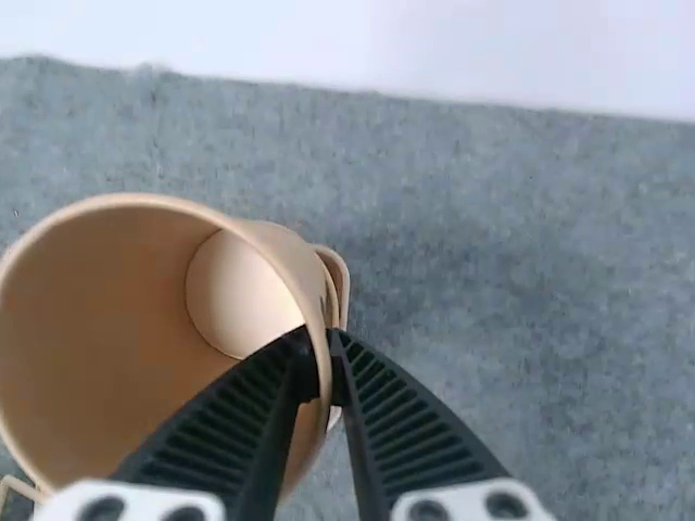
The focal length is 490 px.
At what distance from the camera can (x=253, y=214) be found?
40.9 cm

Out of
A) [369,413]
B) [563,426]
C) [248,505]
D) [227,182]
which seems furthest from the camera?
[227,182]

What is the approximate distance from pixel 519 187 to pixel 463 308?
0.402 feet

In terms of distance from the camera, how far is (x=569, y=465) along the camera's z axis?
33.1 cm

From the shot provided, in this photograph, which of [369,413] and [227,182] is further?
[227,182]

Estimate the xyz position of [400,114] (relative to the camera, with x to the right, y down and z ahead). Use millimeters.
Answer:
(39, -134, 449)

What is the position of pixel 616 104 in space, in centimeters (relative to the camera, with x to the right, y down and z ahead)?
(23.2, -14.1, 44.2)

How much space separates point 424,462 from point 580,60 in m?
0.441

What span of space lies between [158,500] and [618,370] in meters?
0.359

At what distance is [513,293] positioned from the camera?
1.245 feet

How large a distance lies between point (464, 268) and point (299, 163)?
0.554 ft

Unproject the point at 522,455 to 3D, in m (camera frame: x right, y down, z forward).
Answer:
(0.112, 0.132, 0.333)

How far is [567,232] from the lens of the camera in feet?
1.312

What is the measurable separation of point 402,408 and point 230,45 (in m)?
0.418

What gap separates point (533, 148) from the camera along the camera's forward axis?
0.433m

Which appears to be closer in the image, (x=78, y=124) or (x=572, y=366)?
(x=572, y=366)

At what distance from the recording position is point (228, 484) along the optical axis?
8.3 cm

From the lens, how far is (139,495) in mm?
75

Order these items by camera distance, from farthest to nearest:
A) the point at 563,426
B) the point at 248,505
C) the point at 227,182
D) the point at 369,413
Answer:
the point at 227,182 → the point at 563,426 → the point at 369,413 → the point at 248,505

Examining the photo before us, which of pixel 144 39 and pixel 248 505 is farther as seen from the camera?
pixel 144 39

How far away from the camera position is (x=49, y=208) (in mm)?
413

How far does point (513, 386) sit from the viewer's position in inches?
13.83

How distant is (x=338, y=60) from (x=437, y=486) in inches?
16.36
